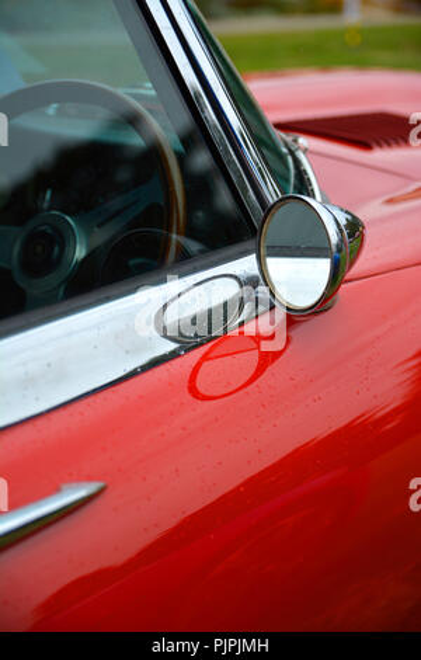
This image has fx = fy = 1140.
- What depth does the camera see the hood vent louvre at? Tell me briefly.
- About 1.81 m from the camera.
- open gripper how much for the chrome mirror housing? Tell me briefly.
- 0.12 m
- Hey, how wide's the steering wheel spoke at pixel <117, 214>? Tell me briefly.
- Around 0.03 m, I'd say.
- Guess how far the steering wheel spoke at pixel <117, 214> is from the lens. Tell me briefly.
- About 1.34 m from the camera.
